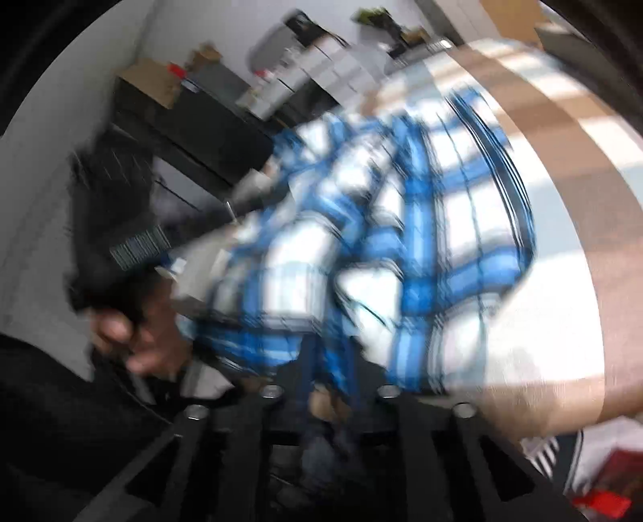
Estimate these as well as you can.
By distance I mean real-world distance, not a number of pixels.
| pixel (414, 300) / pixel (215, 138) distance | 226.5 centimetres. |
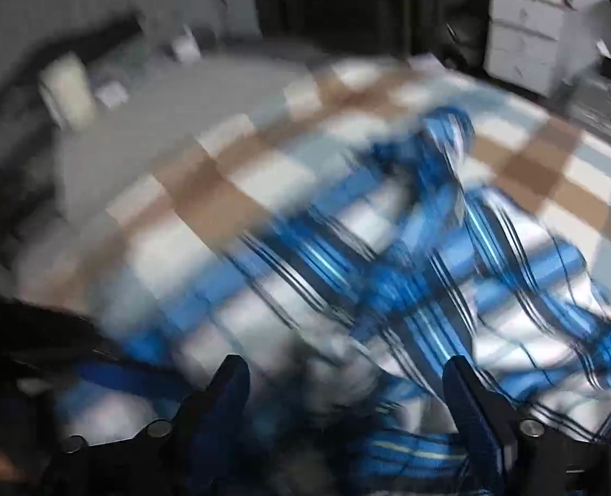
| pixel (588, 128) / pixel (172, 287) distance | 131.8 centimetres. |
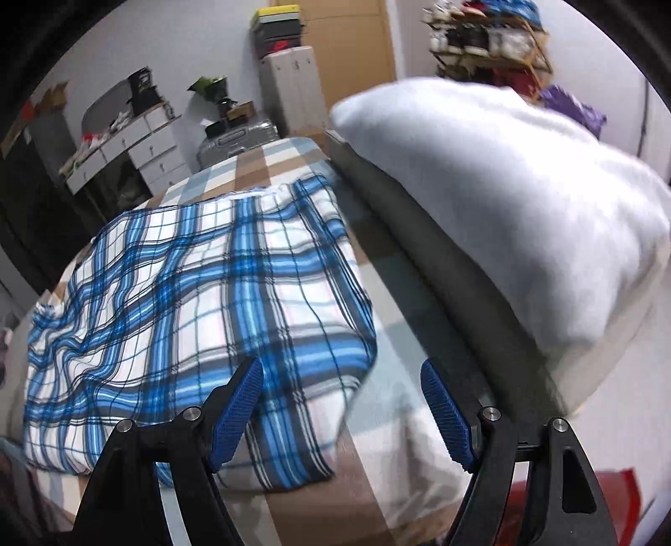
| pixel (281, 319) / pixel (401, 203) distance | 12.0 centimetres. |
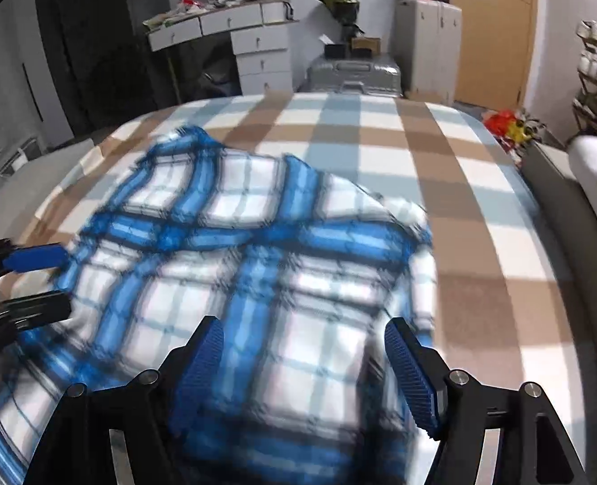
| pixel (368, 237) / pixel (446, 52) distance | 145.2 centimetres. |
